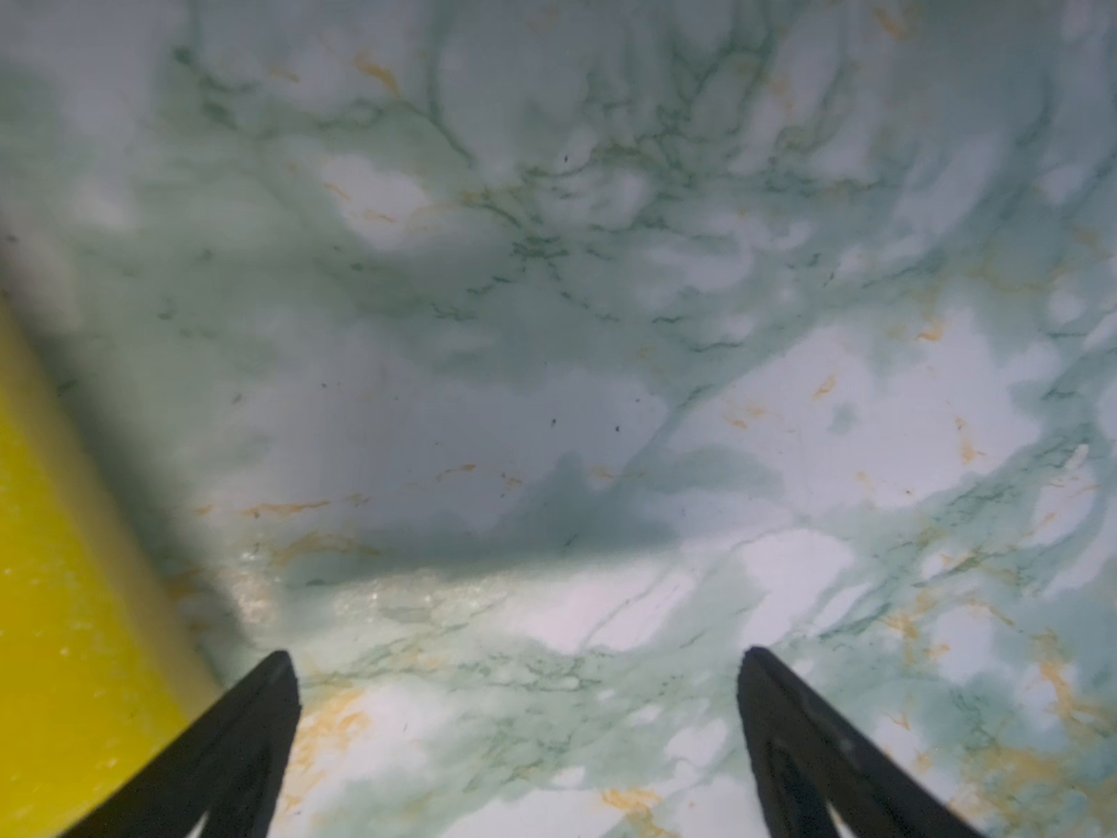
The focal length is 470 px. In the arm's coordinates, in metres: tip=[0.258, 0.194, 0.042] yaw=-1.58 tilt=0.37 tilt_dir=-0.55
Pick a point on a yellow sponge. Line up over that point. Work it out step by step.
Yellow sponge: pixel (7, 673)
Going straight down, the gripper lands at: (488, 587)
Error right in the image ≈ -0.095 m
Error up in the image ≈ 0.004 m
Image right, in the arm's axes = (cos(yaw), sin(yaw)) = (cos(-1.58), sin(-1.58)) = (-0.009, -1.000)
Image up, in the arm's axes = (-sin(yaw), cos(yaw)) = (1.000, -0.009)
Move = error right × image right + error up × image up = -0.095 × (-0.009, -1.000) + 0.004 × (1.000, -0.009) = (0.005, 0.095) m
Target = tip + move = (0.258, 0.194) + (0.005, 0.095) = (0.263, 0.289) m
Distance to move = √(0.005² + 0.095²) = 0.095 m
Lined up already (within 0.02 m)? 0.095 ≥ 0.02, so no
